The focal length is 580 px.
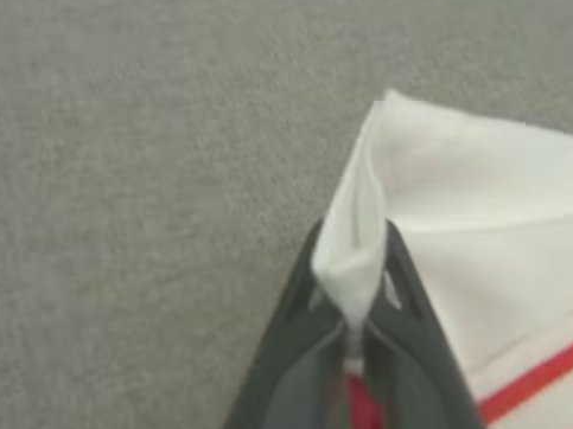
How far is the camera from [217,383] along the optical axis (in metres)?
0.128

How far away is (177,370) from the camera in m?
0.128

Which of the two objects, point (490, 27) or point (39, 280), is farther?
point (490, 27)

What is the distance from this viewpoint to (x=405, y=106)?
17.1 cm

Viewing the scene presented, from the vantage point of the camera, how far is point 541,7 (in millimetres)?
239

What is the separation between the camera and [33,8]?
0.177 metres

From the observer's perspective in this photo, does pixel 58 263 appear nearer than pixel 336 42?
Yes

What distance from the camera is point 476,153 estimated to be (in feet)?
0.536

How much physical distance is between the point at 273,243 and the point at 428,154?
51mm

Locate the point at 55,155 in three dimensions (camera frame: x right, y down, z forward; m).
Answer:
(-0.058, -0.015, 0.151)

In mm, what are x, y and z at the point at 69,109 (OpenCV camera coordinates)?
(-58, -28, 160)

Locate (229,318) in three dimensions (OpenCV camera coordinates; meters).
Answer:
(-0.013, 0.024, 0.136)

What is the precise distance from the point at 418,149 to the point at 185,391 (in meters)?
0.089

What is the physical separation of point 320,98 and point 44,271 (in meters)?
0.093

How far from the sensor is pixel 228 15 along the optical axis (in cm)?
19.2

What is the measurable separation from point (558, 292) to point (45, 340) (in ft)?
0.398

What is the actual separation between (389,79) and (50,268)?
0.388ft

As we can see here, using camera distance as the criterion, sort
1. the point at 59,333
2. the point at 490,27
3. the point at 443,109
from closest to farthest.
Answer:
the point at 59,333
the point at 443,109
the point at 490,27

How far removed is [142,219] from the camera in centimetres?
14.6

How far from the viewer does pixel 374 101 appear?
0.592ft

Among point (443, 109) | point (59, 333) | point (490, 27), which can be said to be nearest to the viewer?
point (59, 333)

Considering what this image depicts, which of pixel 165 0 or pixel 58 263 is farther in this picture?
pixel 165 0

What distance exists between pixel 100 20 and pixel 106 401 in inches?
4.53
